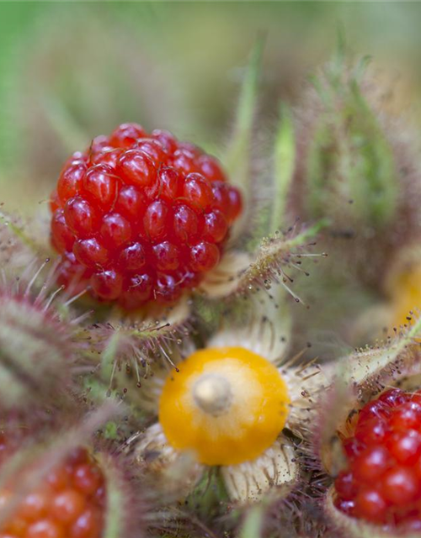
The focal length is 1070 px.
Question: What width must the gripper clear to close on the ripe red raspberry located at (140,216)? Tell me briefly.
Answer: Somewhere near 13 millimeters.

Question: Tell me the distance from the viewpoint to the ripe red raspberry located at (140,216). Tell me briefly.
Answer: 73 millimeters or so.

